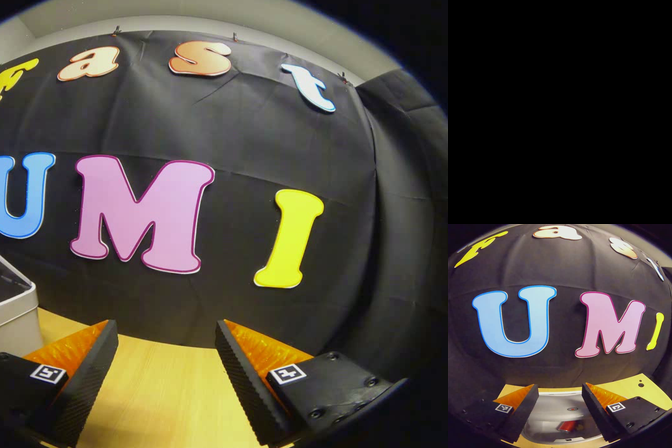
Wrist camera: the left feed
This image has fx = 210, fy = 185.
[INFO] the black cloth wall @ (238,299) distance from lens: 55.6 cm
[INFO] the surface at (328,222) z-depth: 58.9 cm
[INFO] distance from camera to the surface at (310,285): 60.0 cm
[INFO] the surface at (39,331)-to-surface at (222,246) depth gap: 27.2 cm
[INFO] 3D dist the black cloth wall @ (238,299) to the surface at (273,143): 49.6 cm
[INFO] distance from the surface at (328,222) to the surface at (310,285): 22.2 cm
